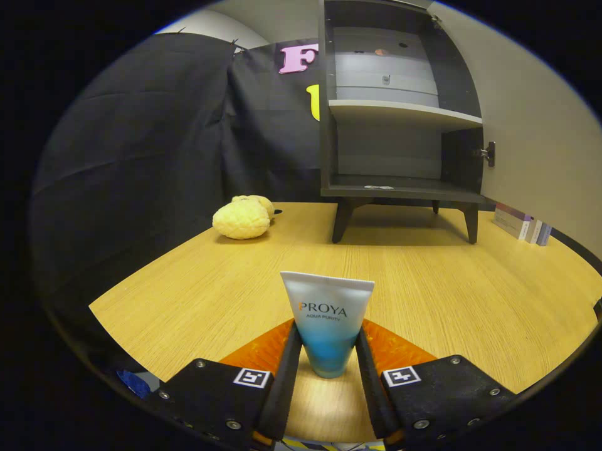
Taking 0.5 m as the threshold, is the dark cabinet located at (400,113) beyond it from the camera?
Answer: no
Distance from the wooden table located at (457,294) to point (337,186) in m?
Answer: 0.303
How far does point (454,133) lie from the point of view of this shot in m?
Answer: 0.375
